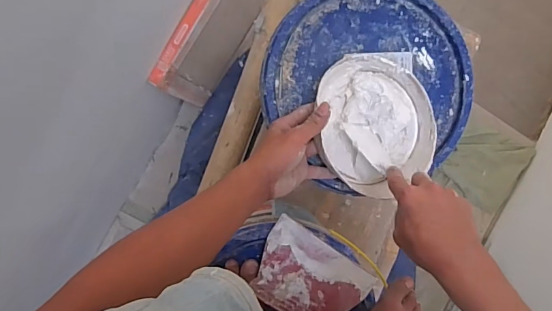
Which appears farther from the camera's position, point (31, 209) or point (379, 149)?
point (31, 209)

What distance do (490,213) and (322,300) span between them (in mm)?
1554

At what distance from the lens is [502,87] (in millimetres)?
1945

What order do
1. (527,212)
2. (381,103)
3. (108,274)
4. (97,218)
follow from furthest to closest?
(527,212), (97,218), (381,103), (108,274)

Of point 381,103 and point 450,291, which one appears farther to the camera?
point 381,103

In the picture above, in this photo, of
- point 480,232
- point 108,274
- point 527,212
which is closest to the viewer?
point 108,274

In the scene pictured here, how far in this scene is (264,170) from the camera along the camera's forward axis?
490 millimetres

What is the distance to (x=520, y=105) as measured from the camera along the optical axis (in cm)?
189.1

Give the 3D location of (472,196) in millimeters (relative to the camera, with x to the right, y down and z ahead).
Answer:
(909, 186, 1813)

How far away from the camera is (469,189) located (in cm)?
181.3

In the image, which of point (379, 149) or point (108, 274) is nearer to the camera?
point (108, 274)

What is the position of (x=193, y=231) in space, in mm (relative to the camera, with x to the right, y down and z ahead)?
(-86, 81, 448)

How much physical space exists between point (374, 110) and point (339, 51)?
0.101 metres

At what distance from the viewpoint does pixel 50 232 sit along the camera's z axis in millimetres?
1174

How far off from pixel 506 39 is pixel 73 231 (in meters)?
1.999

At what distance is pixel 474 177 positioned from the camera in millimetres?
1818

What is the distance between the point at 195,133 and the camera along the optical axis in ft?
5.815

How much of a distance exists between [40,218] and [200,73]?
0.755m

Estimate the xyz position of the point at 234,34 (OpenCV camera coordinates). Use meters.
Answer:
(-0.152, -0.457, 1.616)

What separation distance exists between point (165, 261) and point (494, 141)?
1.771 meters

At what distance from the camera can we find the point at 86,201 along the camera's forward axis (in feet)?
4.325

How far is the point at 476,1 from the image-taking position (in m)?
1.945

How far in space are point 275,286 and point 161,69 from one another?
908 mm
